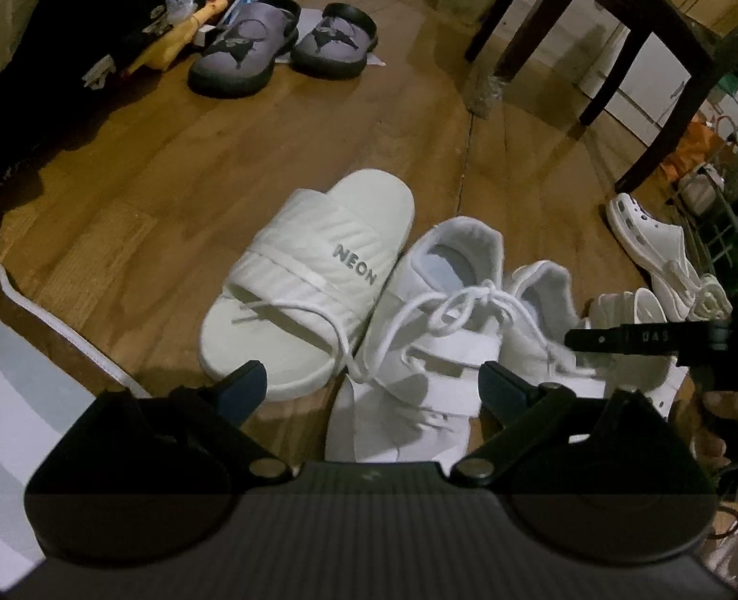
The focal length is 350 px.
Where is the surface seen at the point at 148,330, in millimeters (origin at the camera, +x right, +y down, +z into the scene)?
(-170, 25, 235)

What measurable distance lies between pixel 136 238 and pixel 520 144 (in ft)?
2.066

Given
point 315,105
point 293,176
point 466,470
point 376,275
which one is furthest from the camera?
point 315,105

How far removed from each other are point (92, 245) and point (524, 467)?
1.142ft

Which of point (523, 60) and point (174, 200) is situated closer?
point (174, 200)

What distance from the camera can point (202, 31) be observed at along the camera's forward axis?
40.1cm

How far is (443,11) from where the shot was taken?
3.301 ft

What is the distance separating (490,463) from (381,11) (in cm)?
117.7

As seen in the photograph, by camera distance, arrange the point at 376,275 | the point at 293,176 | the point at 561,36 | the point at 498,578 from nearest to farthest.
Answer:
the point at 498,578
the point at 376,275
the point at 293,176
the point at 561,36

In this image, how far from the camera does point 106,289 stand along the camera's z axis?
23.6 centimetres

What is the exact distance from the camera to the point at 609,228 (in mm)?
553

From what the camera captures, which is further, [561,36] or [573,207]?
[561,36]

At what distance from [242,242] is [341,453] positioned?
0.196m

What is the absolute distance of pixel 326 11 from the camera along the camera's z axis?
1.515ft

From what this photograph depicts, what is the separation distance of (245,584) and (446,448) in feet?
0.646

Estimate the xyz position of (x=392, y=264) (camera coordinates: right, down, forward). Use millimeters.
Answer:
(18, -26, 265)

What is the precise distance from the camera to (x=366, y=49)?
508 mm

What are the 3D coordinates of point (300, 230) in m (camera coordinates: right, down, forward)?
(-0.045, -0.046, 0.228)

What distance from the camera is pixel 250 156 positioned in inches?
13.91

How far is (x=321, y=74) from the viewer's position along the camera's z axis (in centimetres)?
48.2

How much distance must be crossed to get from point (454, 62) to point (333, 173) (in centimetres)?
61.6

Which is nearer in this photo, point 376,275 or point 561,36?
point 376,275

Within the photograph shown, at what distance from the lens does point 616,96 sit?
106.0 cm
